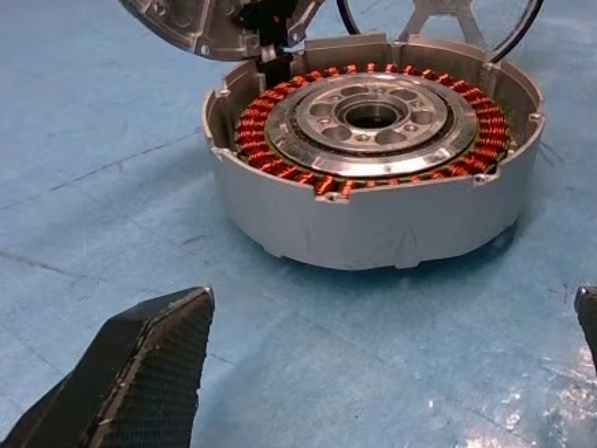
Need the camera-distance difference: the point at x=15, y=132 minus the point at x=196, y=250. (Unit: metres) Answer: 0.062
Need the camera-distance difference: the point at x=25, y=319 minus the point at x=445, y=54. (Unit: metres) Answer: -0.041
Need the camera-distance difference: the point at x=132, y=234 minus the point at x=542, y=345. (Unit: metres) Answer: 0.043
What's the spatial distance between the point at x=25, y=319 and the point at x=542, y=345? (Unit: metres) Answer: 0.123
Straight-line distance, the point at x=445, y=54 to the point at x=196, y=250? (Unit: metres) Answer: 0.102
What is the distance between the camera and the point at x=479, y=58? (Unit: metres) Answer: 0.170
